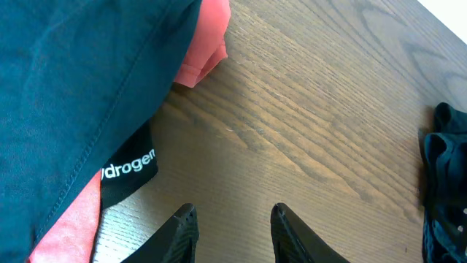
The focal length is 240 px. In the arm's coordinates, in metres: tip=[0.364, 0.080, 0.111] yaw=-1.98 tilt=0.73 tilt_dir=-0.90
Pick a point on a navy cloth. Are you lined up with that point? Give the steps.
Navy cloth: pixel (445, 156)
Going straight down, the gripper lands at: (178, 192)
Offset right in the picture ≈ 0.348 m
Offset up in the picture ≈ 0.042 m
Picture right, in the arm's axes = (cos(yaw), sin(yaw)) = (cos(-1.98), sin(-1.98)) = (-0.398, -0.917)
Picture up, in the arm's axes = (-sin(yaw), cos(yaw)) = (0.917, -0.398)
Move = offset right × picture right + offset up × picture up = 0.348 × (-0.398, -0.917) + 0.042 × (0.917, -0.398) = (-0.100, -0.336) m
Goal = tip + move = (0.364, 0.080) + (-0.100, -0.336) = (0.264, -0.256) m
Distance to move = √((-0.100)² + (-0.336)²) = 0.351 m
Lined up (within 0.02 m)? 0.351 ≥ 0.02, so no
